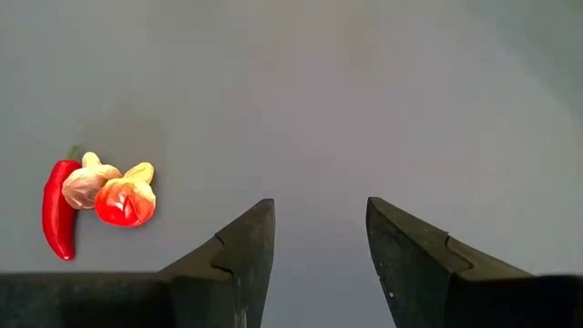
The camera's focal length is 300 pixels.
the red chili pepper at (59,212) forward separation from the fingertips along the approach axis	1.5 inches
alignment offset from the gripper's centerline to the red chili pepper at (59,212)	left 5.2 inches, down 0.9 inches
